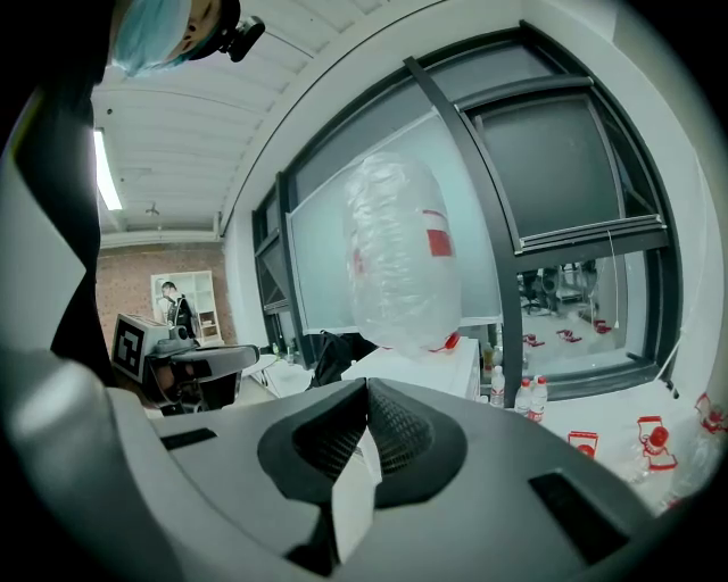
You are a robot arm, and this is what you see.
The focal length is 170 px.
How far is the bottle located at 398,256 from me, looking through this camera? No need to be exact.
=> Around 0.3m.
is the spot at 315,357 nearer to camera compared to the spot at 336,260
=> No.
